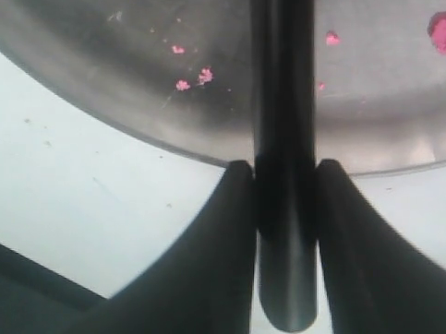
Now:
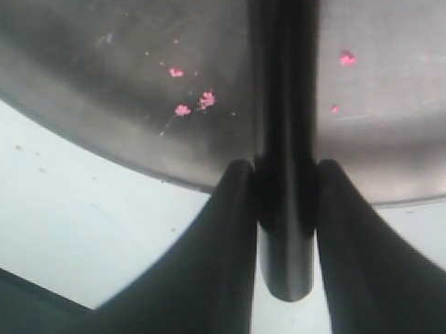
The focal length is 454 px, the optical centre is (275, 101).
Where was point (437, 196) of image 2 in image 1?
[413, 167]
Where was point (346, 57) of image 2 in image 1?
[331, 37]
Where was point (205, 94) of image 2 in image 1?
[203, 71]
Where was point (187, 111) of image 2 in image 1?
[187, 86]
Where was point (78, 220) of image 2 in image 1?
[81, 192]
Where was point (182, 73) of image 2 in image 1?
[183, 50]
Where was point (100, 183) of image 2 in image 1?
[103, 154]
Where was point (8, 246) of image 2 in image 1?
[11, 219]
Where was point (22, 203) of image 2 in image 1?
[28, 174]
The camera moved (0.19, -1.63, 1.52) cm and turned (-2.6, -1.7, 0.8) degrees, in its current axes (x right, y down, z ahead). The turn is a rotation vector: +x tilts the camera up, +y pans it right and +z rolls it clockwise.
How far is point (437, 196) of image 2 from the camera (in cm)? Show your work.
Same point in image 1: (413, 167)
Lens distortion: small
Corrected for the turn = (413, 167) rotated by (2.6, 1.7, -0.8) degrees = (428, 145)
Parallax in y = 145 − 196 = -51 px
Pixels from centre = 145 − 101 = 44 px
Depth = (focal length × move down − pixels from centre × move ahead) ÷ parallax = (454 × (-1.63) − 44 × 1.52) ÷ (-51) = (-740.02 − 66.88) ÷ (-51) = -806.9 ÷ (-51) = 15.8 cm
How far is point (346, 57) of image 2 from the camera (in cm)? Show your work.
Same point in image 1: (331, 37)
Lens distortion: small
Corrected for the turn = (331, 37) rotated by (2.6, 1.7, -0.8) degrees = (344, 15)
Parallax in y = 15 − 57 = -42 px
Pixels from centre = 15 − 101 = -86 px
Depth = (focal length × move down − pixels from centre × move ahead) ÷ parallax = (454 × (-1.63) − (-86) × 1.52) ÷ (-42) = (-740.02 − (-130.72)) ÷ (-42) = -609.3 ÷ (-42) = 14.5 cm
